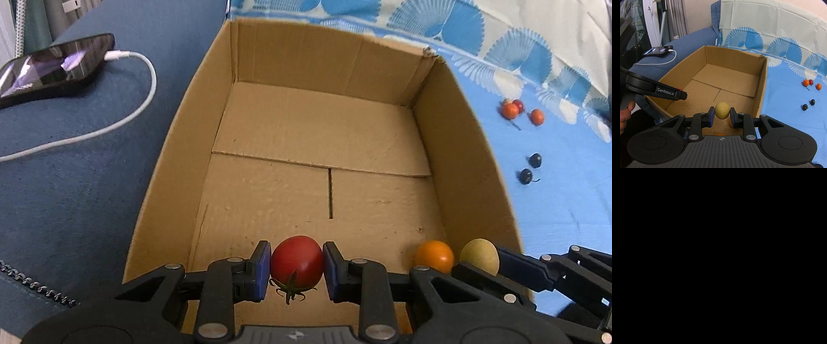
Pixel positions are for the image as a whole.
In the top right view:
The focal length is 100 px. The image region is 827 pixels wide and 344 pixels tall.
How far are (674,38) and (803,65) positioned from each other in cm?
106.3

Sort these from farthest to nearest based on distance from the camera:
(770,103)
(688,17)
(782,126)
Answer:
(688,17) > (770,103) > (782,126)

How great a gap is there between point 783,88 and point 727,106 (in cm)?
36.4

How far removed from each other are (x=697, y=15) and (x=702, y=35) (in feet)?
1.639

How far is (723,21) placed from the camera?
57.1 cm

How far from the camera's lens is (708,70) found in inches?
17.14

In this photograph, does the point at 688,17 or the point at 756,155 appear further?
the point at 688,17

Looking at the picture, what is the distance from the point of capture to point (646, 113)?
0.793ft

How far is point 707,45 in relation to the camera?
0.413 m

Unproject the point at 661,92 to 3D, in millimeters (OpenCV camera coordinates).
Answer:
(-80, 8, 109)

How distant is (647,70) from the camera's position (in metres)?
0.262

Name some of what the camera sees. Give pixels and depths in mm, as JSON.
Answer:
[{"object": "yellow-green fruit", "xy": [722, 110], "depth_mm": 133}, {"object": "cardboard box", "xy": [734, 58], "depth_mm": 399}]

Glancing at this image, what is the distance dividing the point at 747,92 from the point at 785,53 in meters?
0.447

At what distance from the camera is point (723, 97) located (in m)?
0.330

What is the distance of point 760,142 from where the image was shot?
0.161ft

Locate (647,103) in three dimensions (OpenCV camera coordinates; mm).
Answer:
(-245, 54, 243)

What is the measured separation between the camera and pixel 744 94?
1.090 feet

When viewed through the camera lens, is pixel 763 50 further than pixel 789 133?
Yes
